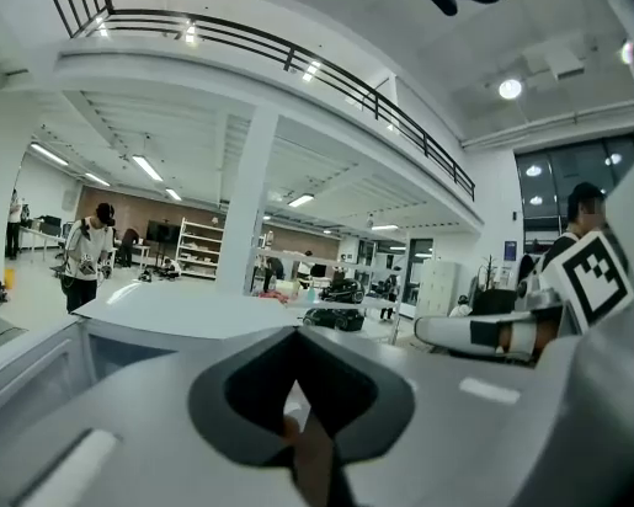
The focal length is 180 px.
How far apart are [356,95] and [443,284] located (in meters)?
4.391

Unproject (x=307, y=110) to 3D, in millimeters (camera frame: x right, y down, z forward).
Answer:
(-61, -1273, 1384)

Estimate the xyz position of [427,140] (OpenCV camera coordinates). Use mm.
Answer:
(2101, -2028, 2874)

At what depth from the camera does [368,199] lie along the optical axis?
146.51 inches

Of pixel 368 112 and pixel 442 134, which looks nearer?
pixel 368 112

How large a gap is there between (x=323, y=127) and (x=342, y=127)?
0.237 metres

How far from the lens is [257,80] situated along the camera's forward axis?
3.728 ft

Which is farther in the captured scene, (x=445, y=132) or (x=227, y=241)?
(x=445, y=132)

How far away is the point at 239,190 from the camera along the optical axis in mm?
1185

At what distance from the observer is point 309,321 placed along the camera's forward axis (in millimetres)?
1943

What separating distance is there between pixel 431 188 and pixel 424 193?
0.135 metres

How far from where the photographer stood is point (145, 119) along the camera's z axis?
56.70 inches

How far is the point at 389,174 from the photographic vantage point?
2.063m

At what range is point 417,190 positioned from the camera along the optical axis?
7.693 feet

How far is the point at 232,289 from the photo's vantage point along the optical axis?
1206 mm

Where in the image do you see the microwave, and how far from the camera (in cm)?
(170, 316), 26.9 cm

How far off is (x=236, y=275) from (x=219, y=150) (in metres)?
1.823

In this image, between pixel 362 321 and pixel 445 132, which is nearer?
pixel 362 321
